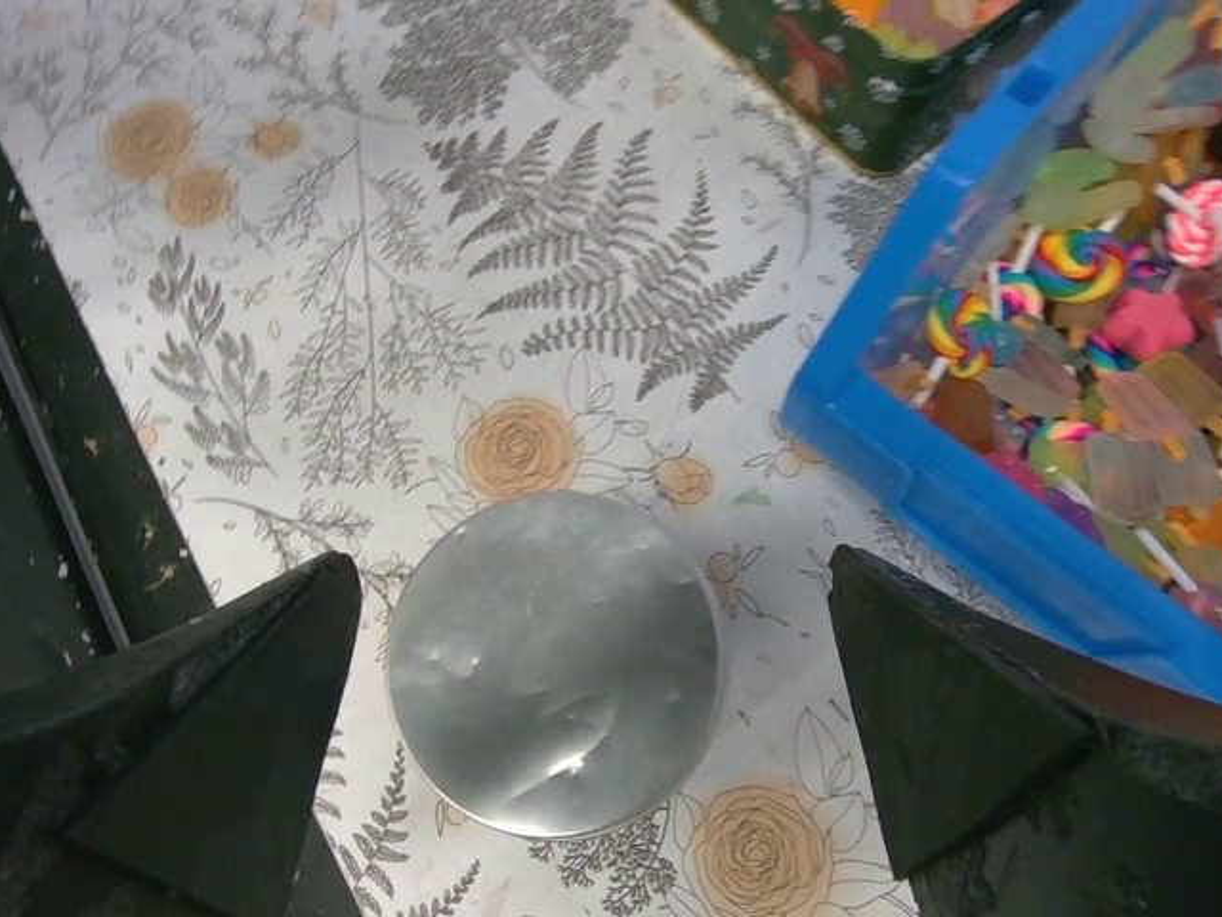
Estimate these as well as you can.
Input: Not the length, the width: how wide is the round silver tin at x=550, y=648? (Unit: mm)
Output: 80 mm
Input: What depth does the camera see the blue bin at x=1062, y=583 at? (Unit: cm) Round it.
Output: 21 cm
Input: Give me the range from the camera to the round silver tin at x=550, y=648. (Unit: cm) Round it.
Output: 20 cm
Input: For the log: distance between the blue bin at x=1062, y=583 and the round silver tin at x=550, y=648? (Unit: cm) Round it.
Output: 13 cm
